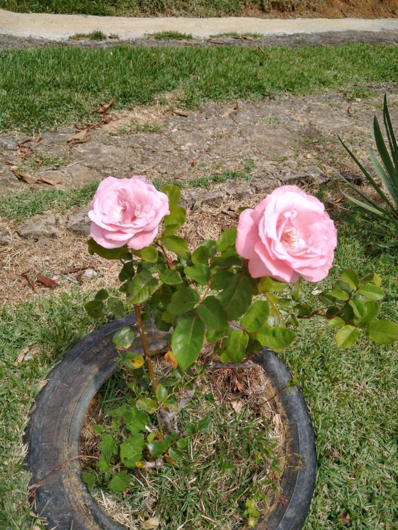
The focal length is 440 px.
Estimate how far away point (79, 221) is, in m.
2.568
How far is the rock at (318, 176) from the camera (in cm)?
314.8
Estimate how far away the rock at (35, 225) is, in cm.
251.4
